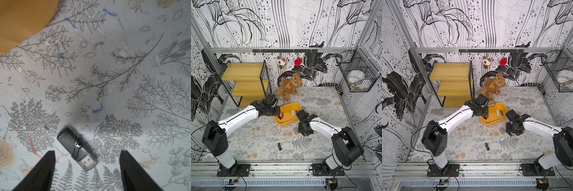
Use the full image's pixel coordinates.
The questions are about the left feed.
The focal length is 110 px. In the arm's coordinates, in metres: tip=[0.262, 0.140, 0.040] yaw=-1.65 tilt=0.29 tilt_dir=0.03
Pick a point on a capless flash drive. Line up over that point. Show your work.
Capless flash drive: at (77, 148)
Going straight down, the gripper lands at: (88, 137)
Offset right in the image ≈ -0.012 m
Offset up in the image ≈ -0.008 m
Image right, in the arm's axes = (cos(yaw), sin(yaw)) = (cos(-1.65), sin(-1.65)) = (-0.079, -0.997)
Image up, in the arm's axes = (-sin(yaw), cos(yaw)) = (0.997, -0.079)
Move = offset right * image right + offset up * image up = -0.012 * (-0.079, -0.997) + (-0.008) * (0.997, -0.079) = (-0.007, 0.013) m
New position = tip + move = (0.262, 0.140) + (-0.007, 0.013) = (0.255, 0.153) m
Distance to move = sqrt((-0.007)^2 + 0.013^2) = 0.015 m
Already lined up (within 0.02 m)? 0.015 < 0.02, so yes
